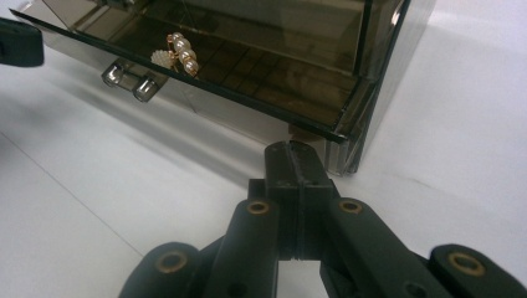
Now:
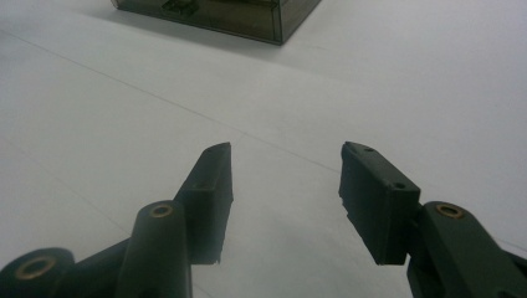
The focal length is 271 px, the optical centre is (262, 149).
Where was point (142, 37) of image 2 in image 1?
[134, 127]
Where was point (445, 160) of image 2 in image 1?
out of view
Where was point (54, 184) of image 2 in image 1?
out of view
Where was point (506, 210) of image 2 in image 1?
out of view
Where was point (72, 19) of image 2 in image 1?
[44, 79]
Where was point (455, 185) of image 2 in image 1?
out of view
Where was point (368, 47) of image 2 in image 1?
[512, 192]
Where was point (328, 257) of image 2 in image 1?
out of view
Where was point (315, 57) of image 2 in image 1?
[414, 206]
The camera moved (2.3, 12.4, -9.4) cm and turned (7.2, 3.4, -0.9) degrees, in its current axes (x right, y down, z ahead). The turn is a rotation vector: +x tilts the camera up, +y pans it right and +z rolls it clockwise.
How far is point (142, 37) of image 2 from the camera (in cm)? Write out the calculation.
Same point in image 1: (134, 127)
Lens distortion: small
With the camera's turn undone = (134, 127) rotated by (-7.2, -3.4, 0.9) degrees = (114, 159)
Disparity in y = 159 − 37 = 122 px
Pixels from centre = 159 − 149 = 10 px
Depth = (focal length × move down − pixels from centre × move ahead) / disparity = (271 × 12.4 − 10 × (-9.4)) / 122 = (3360.4 − (-94)) / 122 = 3454.4 / 122 = 28.3 cm
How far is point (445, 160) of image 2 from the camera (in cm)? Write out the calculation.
Same point in image 1: out of view, so can't triangulate
Depth ≈ 15.6 cm
